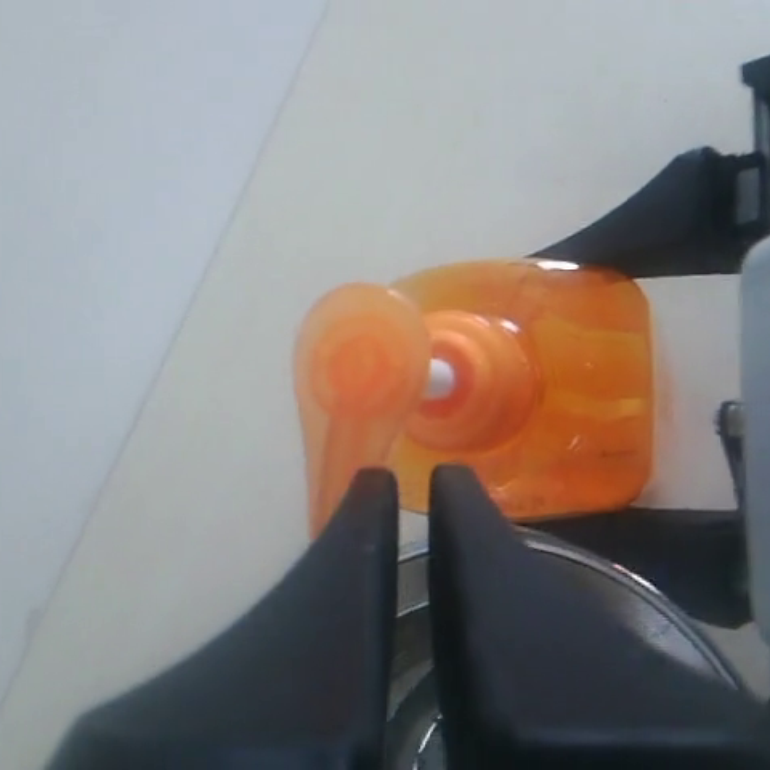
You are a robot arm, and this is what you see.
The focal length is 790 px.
What 3D move, in the hand's own frame, puts the fingertips on the bottle?
[a] right 2 centimetres, up 0 centimetres and forward 8 centimetres
[b] left 2 centimetres, up 0 centimetres and forward 8 centimetres
[a] right 2 centimetres, up 0 centimetres and forward 8 centimetres
